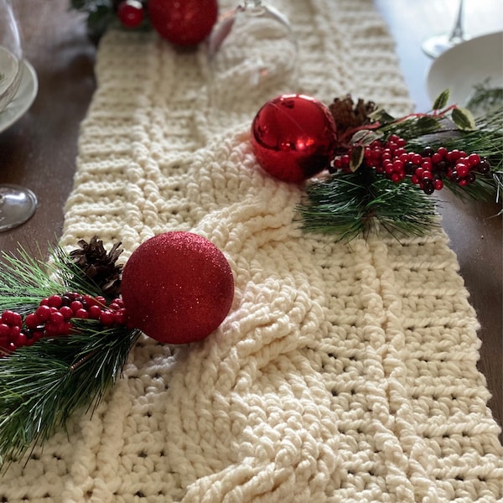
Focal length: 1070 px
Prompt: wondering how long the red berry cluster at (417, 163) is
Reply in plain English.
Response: Looks like 12.4 cm.

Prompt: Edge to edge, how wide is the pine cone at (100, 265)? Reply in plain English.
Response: About 3.6 cm across.

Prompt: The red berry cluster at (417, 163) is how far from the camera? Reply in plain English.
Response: The camera is 86.1 cm from the red berry cluster at (417, 163).

